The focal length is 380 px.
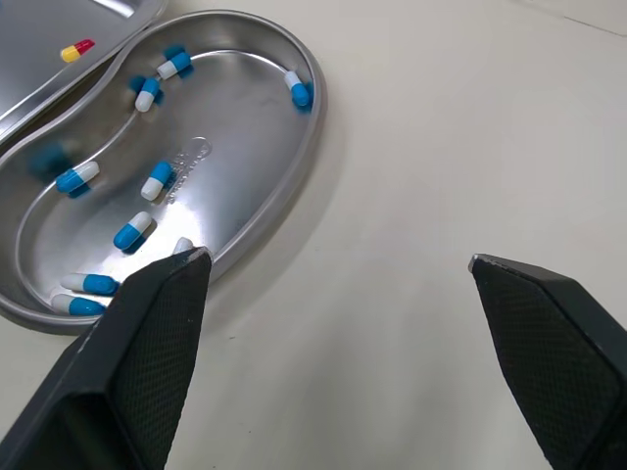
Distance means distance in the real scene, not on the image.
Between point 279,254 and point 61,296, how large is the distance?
91 mm

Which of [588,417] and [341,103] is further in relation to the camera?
[341,103]

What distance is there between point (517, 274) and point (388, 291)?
0.273ft

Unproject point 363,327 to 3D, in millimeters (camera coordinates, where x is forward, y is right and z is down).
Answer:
(155, 20, 37)

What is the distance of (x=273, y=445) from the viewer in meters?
0.13

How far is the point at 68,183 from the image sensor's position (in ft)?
0.59

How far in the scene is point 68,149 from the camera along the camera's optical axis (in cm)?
18.2

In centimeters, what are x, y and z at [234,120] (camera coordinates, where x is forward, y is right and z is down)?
(20.4, -4.2, -6.2)

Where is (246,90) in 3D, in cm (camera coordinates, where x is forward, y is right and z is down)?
(21.3, -3.7, -8.1)

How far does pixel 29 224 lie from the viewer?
17.5cm

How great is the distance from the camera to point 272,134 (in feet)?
0.65

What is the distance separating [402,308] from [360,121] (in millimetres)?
102

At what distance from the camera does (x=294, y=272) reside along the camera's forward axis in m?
0.17

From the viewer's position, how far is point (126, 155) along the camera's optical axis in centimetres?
19.4

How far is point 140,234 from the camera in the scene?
6.80 inches

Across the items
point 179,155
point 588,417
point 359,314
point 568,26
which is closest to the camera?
point 588,417

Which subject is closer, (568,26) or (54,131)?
(54,131)

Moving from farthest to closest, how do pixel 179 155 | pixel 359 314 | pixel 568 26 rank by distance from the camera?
pixel 568 26 > pixel 179 155 > pixel 359 314

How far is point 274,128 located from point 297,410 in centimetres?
13.5

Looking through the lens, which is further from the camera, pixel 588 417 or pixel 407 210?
pixel 407 210

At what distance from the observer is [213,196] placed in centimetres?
18.3

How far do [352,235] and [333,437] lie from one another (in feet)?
0.27

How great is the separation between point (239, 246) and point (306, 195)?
0.160 feet
